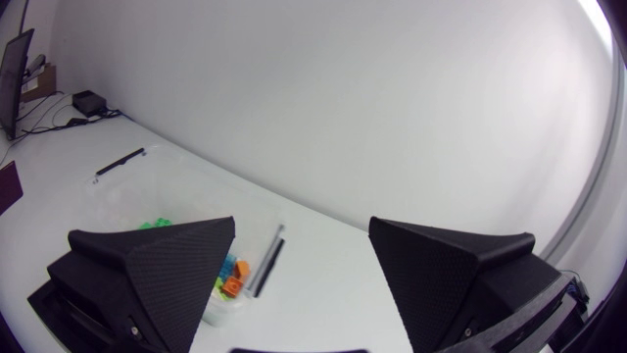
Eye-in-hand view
What's the depth to the container seen at x=128, y=186?
The depth is 12 inches.

camera to the point at x=350, y=262 distance pls
It's 20 inches away.

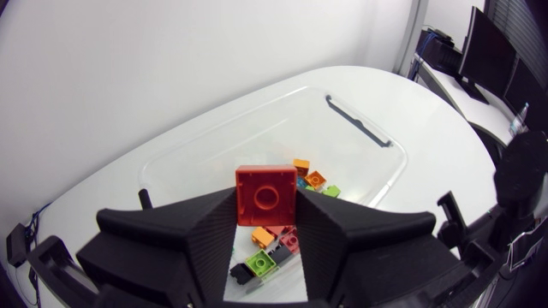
What's the depth to the red brick seen at x=265, y=193?
The depth is 4 inches.

camera to the point at x=163, y=159 distance pls
It's 8 inches away.

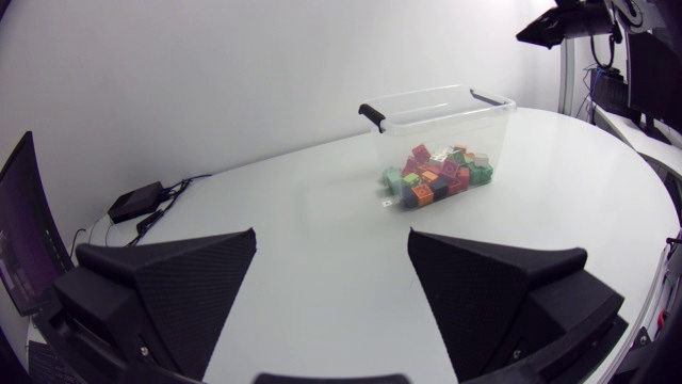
What's the depth to the black box seen at x=135, y=200?
The depth is 24 inches.

camera to the container seen at x=448, y=107 distance pls
It's 20 inches away.

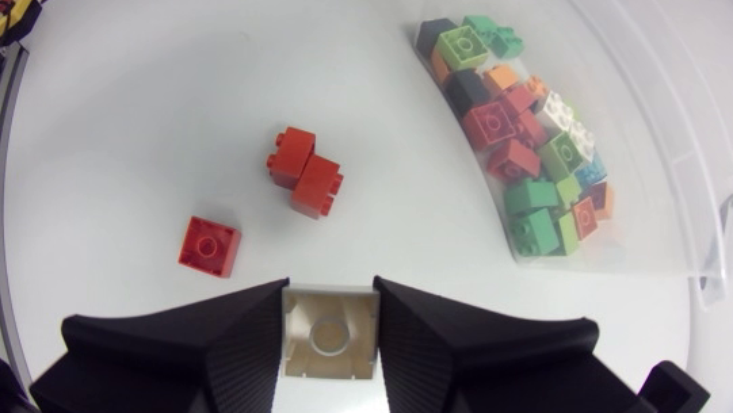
What's the depth to the point at x=377, y=249?
The depth is 8 inches.

camera to the pale brick seen at x=329, y=336 distance pls
It's 4 inches away.

